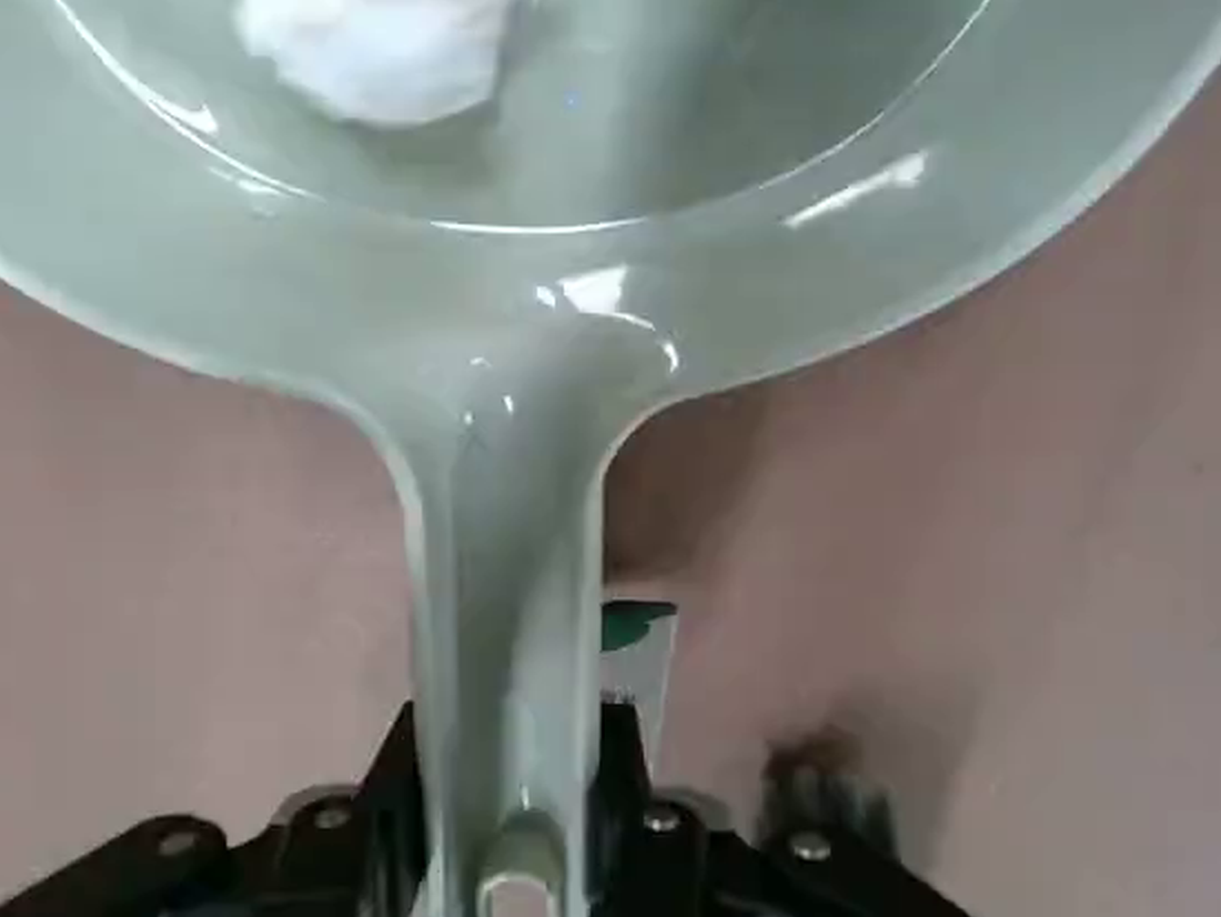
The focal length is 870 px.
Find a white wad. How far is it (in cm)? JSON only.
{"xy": [382, 12], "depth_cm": 15.7}
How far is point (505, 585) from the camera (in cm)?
13.7
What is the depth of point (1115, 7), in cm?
13.0
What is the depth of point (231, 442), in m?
0.199
